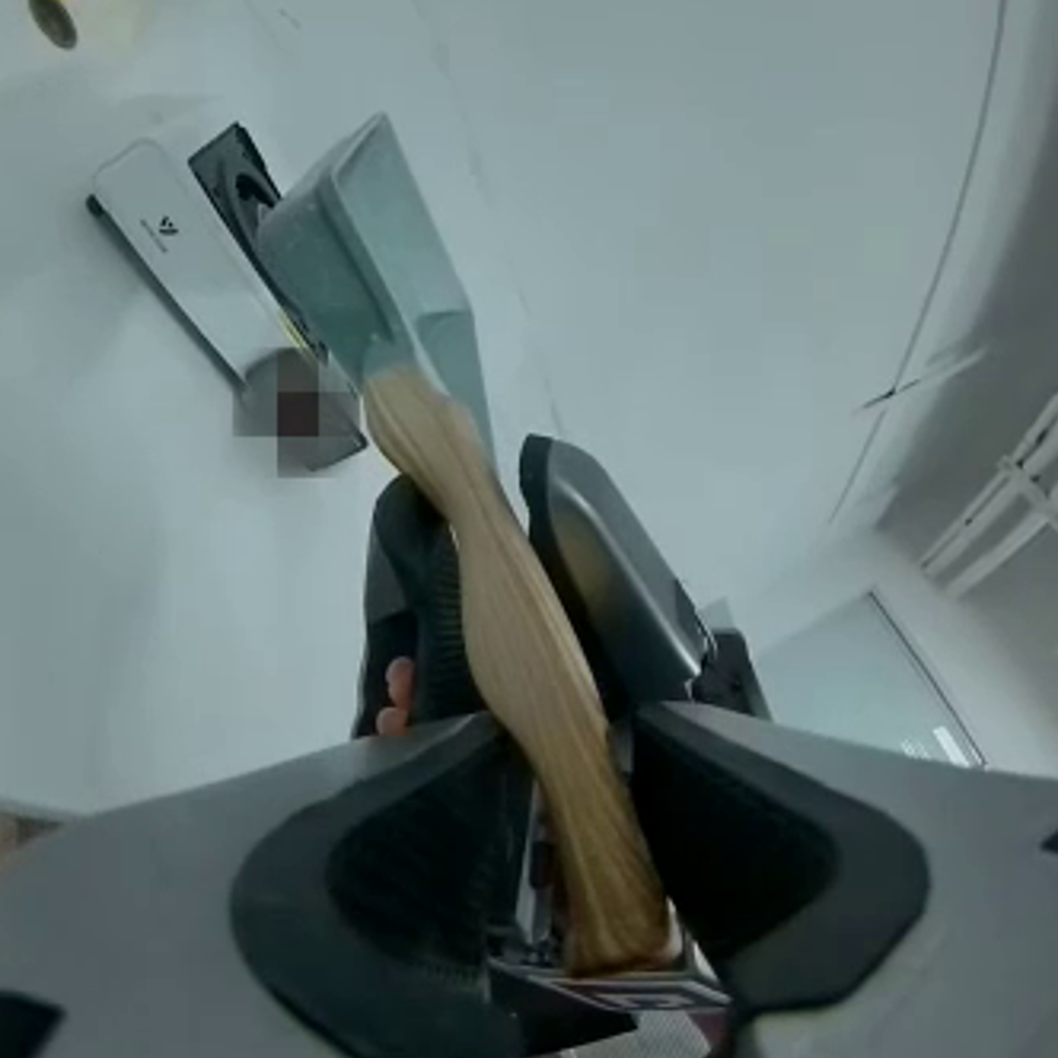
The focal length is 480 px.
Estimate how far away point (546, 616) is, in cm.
9.7
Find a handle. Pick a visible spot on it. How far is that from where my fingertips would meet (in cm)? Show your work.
Where the fingertips would meet: pixel (594, 701), depth ≈ 11.0 cm
Handle: pixel (533, 677), depth ≈ 9.3 cm
Forward = object depth - fingertip depth = 9.3 - 11.0 = -1.7 cm
Right of the fingertips ≈ -1.3 cm
Down from the fingertips ≈ -1.4 cm
Distance = √(forward² + right² + down²) = √((-1.7)² + (-1.3)² + (-1.4)²) = 2.6 cm
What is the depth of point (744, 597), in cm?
247.8
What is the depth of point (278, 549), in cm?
39.0
